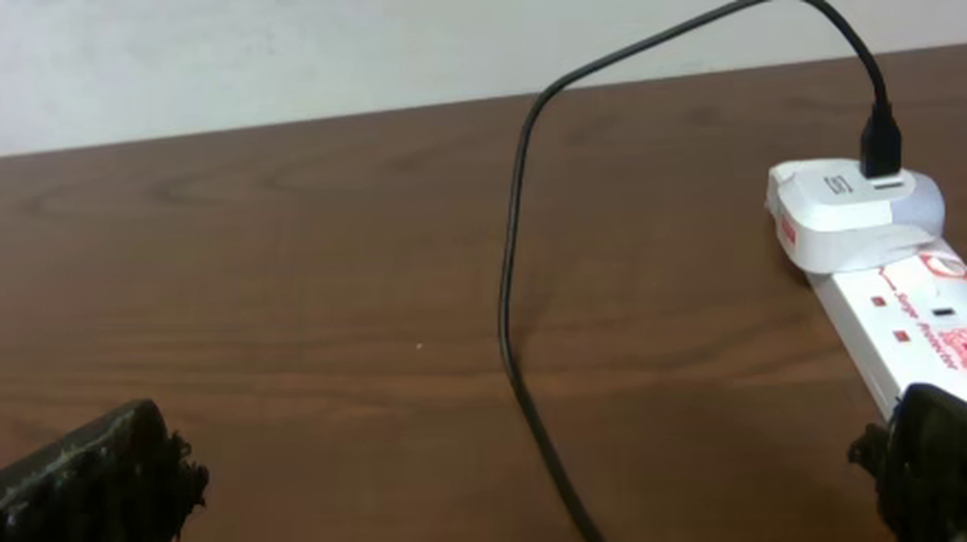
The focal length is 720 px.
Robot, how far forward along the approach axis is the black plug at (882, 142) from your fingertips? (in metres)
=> Approx. 0.242 m
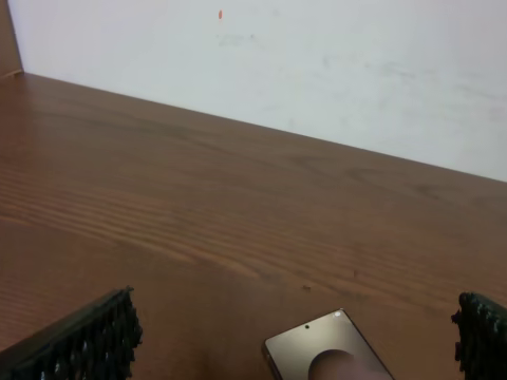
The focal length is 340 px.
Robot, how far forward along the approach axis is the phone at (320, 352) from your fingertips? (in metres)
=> Approx. 0.106 m
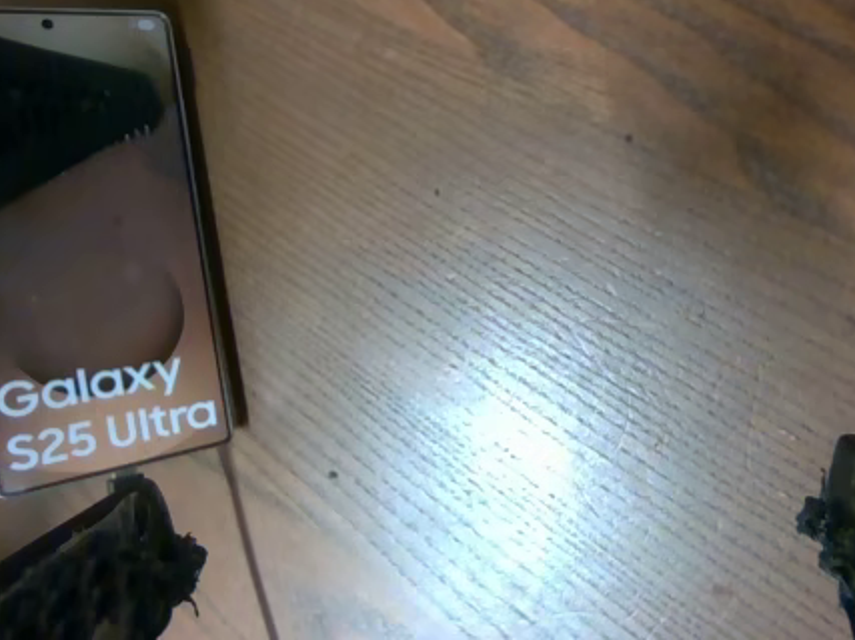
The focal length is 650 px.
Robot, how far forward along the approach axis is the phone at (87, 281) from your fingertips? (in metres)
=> Approx. 0.127 m
